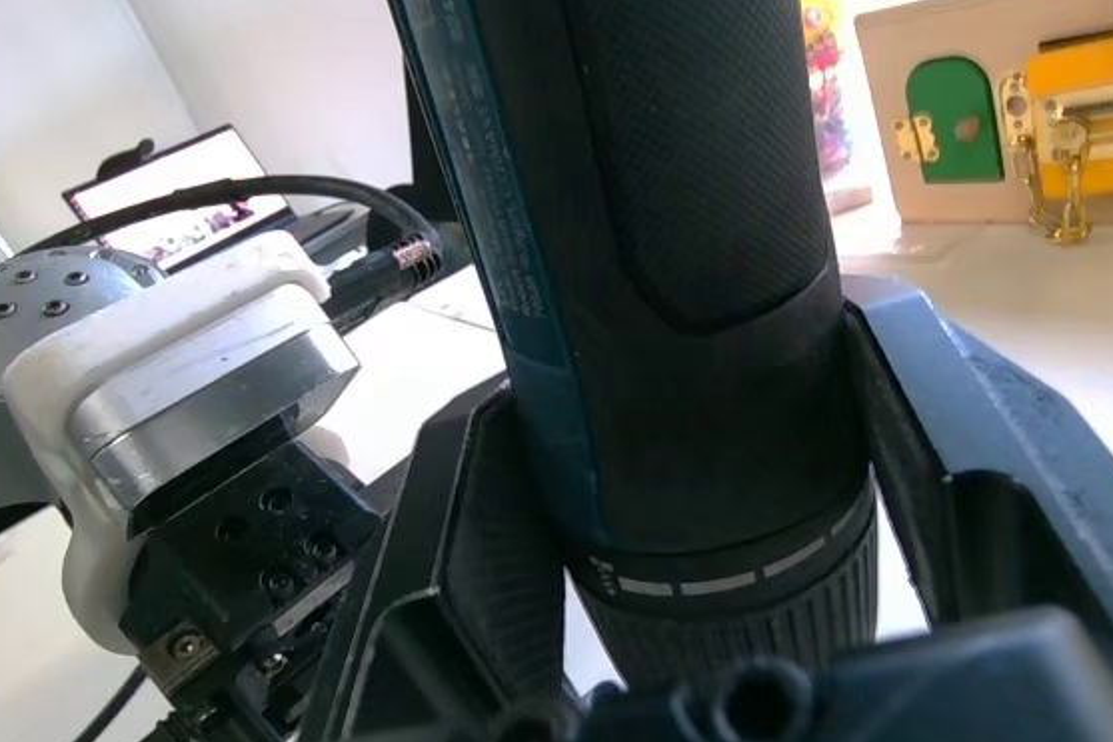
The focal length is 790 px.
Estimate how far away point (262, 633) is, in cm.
15.3
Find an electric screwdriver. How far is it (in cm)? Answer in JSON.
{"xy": [598, 23], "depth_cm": 5.9}
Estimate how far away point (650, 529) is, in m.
0.08
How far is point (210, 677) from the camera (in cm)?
15.3
